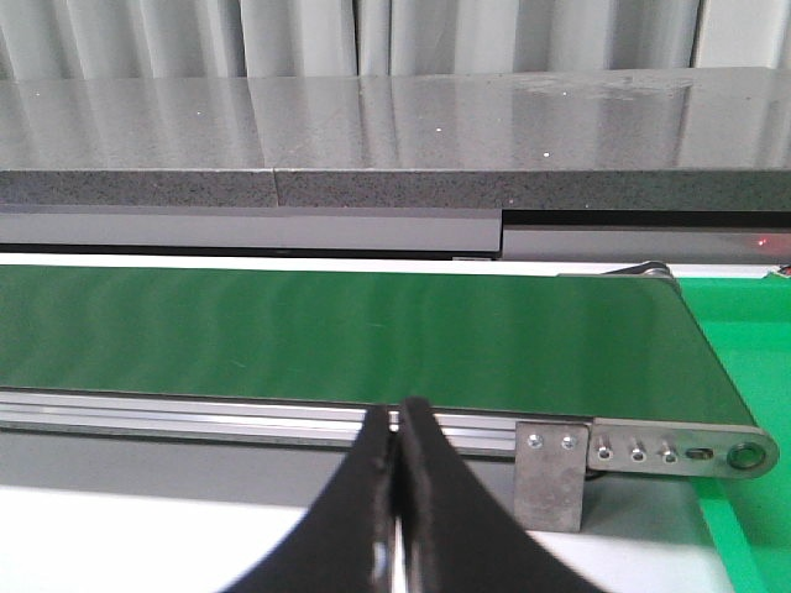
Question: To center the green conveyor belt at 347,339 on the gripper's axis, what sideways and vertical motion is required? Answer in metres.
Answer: left 0.029 m, then down 0.087 m

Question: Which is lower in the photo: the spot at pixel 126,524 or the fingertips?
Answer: the spot at pixel 126,524

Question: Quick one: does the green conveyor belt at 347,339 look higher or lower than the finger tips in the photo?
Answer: higher

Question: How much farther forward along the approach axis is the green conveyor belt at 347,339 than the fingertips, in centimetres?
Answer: ~22.8 cm

